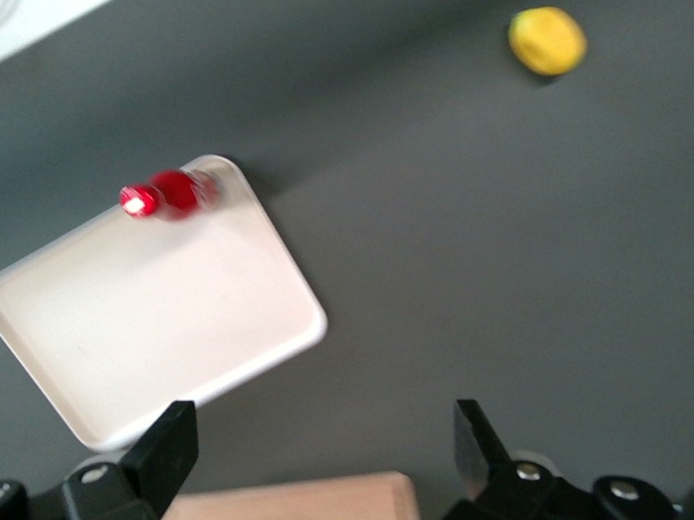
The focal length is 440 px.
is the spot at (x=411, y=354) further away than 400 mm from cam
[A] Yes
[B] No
A
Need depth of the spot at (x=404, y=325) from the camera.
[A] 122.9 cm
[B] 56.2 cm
B
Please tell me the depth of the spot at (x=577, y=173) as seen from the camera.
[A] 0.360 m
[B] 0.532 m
B
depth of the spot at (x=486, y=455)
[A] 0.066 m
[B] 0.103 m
B
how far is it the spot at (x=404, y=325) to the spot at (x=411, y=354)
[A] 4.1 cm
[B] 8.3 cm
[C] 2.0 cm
A
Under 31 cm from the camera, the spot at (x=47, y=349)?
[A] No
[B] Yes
A
